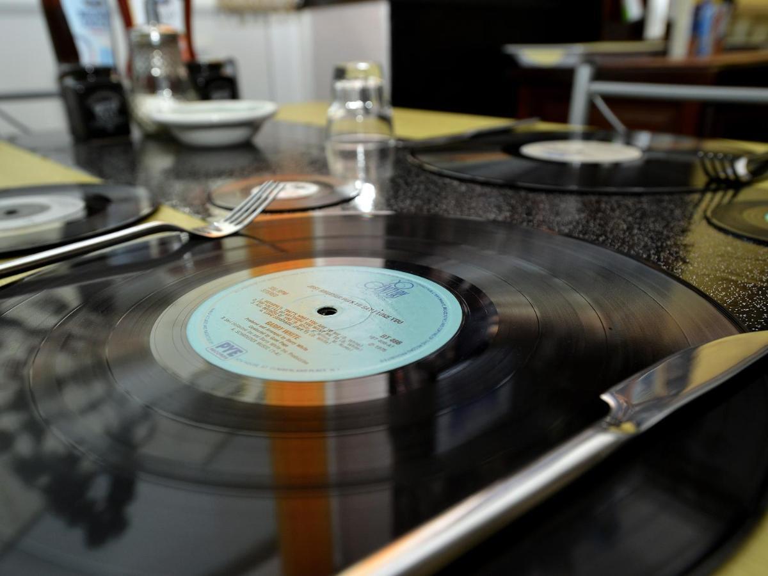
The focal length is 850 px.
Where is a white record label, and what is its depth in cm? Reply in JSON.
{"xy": [581, 152], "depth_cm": 65.7}
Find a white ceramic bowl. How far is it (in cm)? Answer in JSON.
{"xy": [214, 121], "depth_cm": 73.5}
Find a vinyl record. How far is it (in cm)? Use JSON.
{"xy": [573, 161], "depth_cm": 62.8}
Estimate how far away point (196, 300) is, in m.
0.413
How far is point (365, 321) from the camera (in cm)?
39.8
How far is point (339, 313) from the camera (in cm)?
40.4
